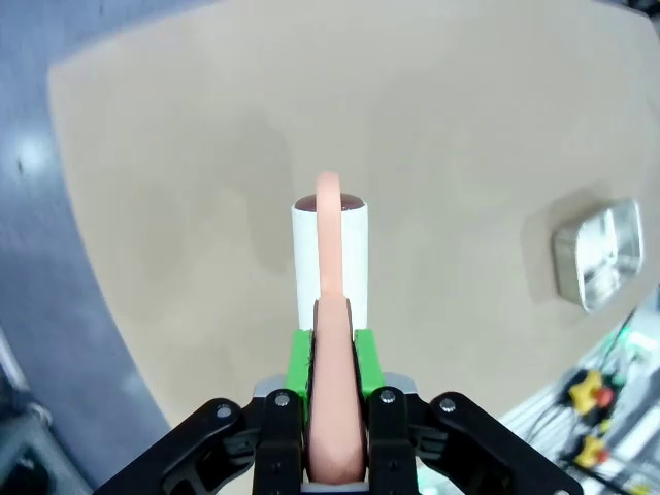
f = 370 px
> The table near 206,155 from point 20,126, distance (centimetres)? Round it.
Approx. 87 cm
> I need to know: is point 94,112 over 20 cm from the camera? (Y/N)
Y
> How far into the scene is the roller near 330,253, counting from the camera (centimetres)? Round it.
Approx. 16 cm
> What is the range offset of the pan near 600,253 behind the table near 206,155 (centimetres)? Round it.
Approx. 16 cm
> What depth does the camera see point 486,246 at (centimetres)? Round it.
Approx. 42 cm
